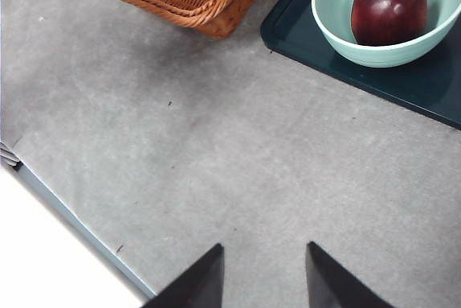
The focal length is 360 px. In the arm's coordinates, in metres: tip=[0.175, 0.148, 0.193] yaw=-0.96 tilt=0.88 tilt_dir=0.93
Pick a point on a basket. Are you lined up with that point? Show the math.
Basket: pixel (211, 4)
Where the gripper would land if lowered straight down: (343, 304)
Error right in the image ≈ -0.090 m
Error up in the image ≈ 0.261 m
Image right, in the arm's axes = (cos(yaw), sin(yaw)) = (cos(-0.96), sin(-0.96)) = (0.574, -0.819)
Image up, in the arm's axes = (-sin(yaw), cos(yaw)) = (0.819, 0.574)
Move = error right × image right + error up × image up = -0.090 × (0.574, -0.819) + 0.261 × (0.819, 0.574) = (0.162, 0.224) m
Goal = tip + move = (0.175, 0.148) + (0.162, 0.224) = (0.337, 0.372) m
Distance to move = √(0.162² + 0.224²) = 0.276 m
Lined up (within 0.02 m)? 0.276 ≥ 0.02, so no
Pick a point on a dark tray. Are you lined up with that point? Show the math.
Dark tray: pixel (459, 84)
Where the gripper would land if lowered straight down: (343, 304)
Error right in the image ≈ 0.110 m
Error up in the image ≈ 0.168 m
Image right, in the arm's axes = (cos(yaw), sin(yaw)) = (cos(-0.96), sin(-0.96)) = (0.574, -0.819)
Image up, in the arm's axes = (-sin(yaw), cos(yaw)) = (0.819, 0.574)
Move = error right × image right + error up × image up = 0.110 × (0.574, -0.819) + 0.168 × (0.819, 0.574) = (0.201, 0.006) m
Goal = tip + move = (0.175, 0.148) + (0.201, 0.006) = (0.376, 0.154) m
Distance to move = √(0.201² + 0.006²) = 0.201 m
Lined up (within 0.02 m)? 0.201 ≥ 0.02, so no
